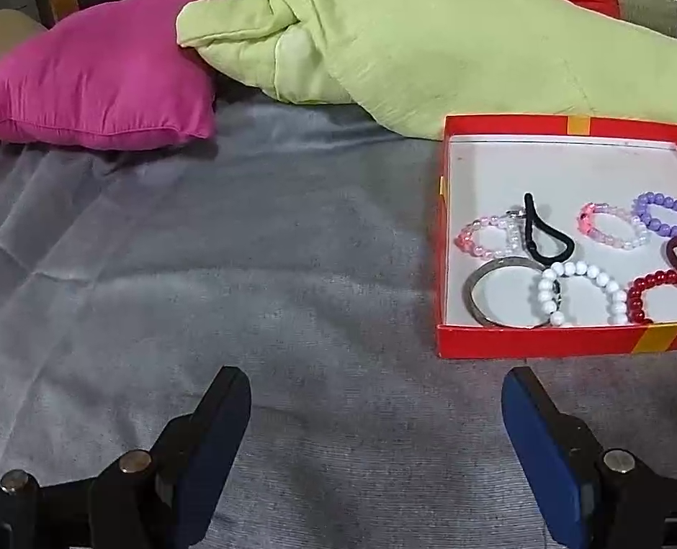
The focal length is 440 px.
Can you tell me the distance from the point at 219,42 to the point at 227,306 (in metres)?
0.322

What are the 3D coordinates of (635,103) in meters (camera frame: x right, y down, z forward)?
(0.304, -0.175, 0.355)

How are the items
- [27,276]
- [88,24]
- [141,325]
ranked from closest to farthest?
1. [141,325]
2. [27,276]
3. [88,24]

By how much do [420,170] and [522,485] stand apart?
0.298m

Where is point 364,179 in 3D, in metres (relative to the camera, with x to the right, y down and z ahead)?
(0.024, -0.088, 0.401)

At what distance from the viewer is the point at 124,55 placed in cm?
45.6

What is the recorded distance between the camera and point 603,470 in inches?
2.59

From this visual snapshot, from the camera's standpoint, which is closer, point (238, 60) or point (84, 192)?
point (238, 60)

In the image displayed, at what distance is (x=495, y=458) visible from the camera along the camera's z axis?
0.198 metres

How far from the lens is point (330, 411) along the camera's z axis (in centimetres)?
23.6

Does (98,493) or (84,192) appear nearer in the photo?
(98,493)

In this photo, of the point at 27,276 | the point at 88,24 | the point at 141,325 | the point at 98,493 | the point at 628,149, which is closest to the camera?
the point at 98,493

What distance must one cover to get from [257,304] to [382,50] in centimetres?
27.1

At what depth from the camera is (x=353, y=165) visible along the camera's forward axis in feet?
1.403

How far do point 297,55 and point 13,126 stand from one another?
39.2 centimetres

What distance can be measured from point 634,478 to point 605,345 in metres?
0.185

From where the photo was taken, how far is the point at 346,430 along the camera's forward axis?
8.89 inches

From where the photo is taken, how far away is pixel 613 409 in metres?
0.198

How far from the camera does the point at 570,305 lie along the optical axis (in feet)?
0.832

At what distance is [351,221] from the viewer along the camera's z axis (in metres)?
0.358

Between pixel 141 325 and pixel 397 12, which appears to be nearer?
pixel 141 325

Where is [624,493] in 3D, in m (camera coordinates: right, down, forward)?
(0.049, 0.040, 0.059)

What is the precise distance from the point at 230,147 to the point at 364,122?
0.173 meters
